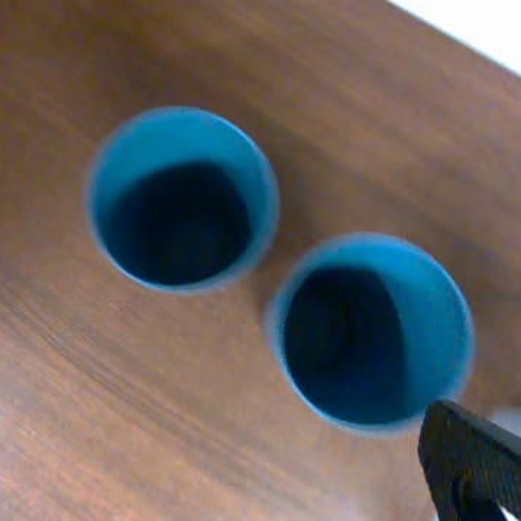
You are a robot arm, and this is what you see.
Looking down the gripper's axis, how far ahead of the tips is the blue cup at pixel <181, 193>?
About 26.6 centimetres, forward only.
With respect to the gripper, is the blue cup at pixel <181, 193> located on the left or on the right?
That's left.
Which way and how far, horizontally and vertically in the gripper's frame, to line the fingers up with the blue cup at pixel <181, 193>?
The gripper should go 1.4 centimetres left and 3.6 centimetres down.
